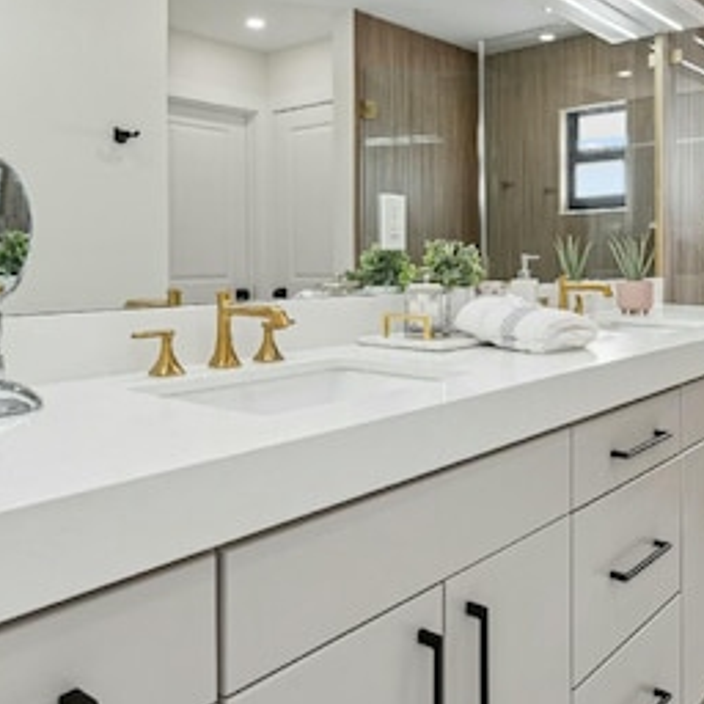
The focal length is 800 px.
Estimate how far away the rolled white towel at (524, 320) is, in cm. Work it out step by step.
Opposite edges: (460, 309), (589, 344)
Real size ≈ 28.2 cm
Apparent size = √((589 - 460)² + (344 - 309)²) = 134 px
Depth = focal length × real size / apparent size = 800 × 28.2 / 134 = 168.4 cm
